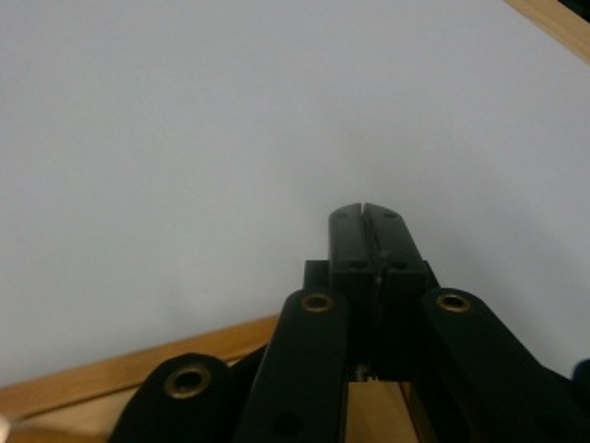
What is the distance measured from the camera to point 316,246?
14.7cm

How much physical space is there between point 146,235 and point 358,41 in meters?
0.14

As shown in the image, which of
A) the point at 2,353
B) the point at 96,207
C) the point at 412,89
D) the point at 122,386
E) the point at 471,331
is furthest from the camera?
the point at 412,89

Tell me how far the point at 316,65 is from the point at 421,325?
160 mm

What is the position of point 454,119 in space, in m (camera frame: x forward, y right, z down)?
(0.176, 0.072, -0.046)

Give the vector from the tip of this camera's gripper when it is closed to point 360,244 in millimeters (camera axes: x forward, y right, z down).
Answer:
(-27, -3, -2)

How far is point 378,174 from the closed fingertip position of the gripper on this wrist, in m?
0.06

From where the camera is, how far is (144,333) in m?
0.14

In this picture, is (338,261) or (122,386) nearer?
(338,261)

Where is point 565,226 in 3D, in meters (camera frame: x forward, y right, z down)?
(0.147, 0.104, 0.002)

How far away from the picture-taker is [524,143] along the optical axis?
0.551 feet

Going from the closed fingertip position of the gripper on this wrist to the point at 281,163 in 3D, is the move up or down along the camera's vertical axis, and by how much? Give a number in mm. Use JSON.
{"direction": "up", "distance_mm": 31}

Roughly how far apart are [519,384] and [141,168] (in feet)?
0.51

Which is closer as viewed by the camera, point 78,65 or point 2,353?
point 2,353

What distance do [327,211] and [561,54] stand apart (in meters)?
0.15

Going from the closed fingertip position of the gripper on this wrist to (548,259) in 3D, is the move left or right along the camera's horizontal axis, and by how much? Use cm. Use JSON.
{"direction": "right", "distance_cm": 7.7}

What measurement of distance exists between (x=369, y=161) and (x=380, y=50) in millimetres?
72

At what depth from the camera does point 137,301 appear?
140 millimetres

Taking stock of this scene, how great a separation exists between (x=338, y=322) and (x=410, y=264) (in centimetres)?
2.0

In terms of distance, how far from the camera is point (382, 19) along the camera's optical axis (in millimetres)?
214

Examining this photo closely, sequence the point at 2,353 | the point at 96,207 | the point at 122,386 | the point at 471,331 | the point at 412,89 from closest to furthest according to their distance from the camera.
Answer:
the point at 471,331
the point at 122,386
the point at 2,353
the point at 96,207
the point at 412,89

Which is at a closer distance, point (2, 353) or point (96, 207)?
point (2, 353)

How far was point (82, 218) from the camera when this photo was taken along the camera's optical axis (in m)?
0.16

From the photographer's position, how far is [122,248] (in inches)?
5.94

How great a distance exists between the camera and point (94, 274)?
14.6 centimetres

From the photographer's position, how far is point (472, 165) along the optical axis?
163 millimetres

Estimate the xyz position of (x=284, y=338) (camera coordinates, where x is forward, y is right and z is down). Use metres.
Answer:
(0.062, -0.001, 0.018)
